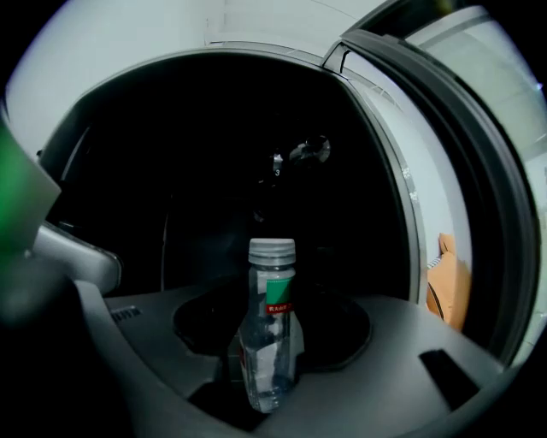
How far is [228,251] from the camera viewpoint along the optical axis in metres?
0.301

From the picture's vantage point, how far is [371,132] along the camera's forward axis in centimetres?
7.0

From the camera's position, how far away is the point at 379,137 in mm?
67

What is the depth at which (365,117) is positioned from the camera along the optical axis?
7.1 centimetres

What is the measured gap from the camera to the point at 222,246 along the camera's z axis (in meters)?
0.301

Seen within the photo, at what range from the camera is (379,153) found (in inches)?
2.60

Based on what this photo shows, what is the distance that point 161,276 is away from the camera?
247mm

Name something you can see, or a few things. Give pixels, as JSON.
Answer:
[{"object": "clear bottle", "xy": [273, 329]}]

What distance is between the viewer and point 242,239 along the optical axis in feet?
1.017
